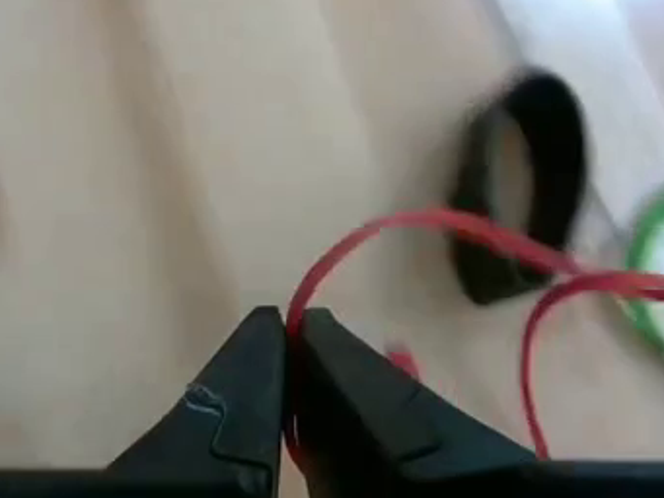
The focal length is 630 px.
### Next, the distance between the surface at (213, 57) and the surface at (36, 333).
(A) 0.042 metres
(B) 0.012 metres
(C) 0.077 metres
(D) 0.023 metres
C

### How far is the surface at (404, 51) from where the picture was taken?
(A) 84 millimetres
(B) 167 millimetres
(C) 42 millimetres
B

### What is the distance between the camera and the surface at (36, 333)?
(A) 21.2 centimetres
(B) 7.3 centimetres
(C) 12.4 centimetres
C

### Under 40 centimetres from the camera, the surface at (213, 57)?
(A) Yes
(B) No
A

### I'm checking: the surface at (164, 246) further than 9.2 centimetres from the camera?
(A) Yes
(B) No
A

